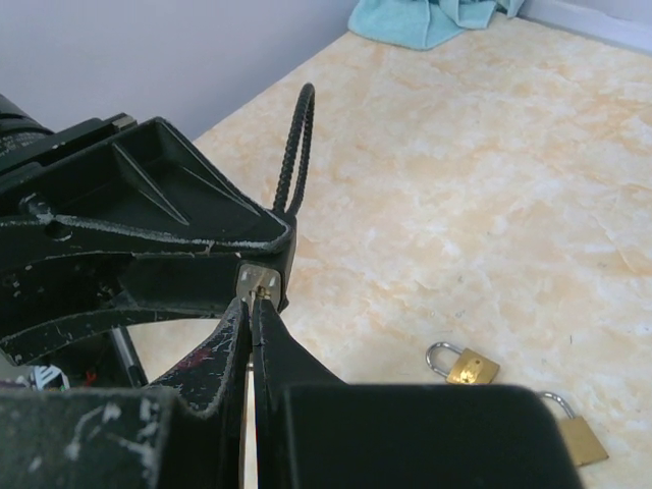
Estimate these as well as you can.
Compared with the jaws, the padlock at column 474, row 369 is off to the right.
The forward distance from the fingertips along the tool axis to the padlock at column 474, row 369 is 85 millimeters.
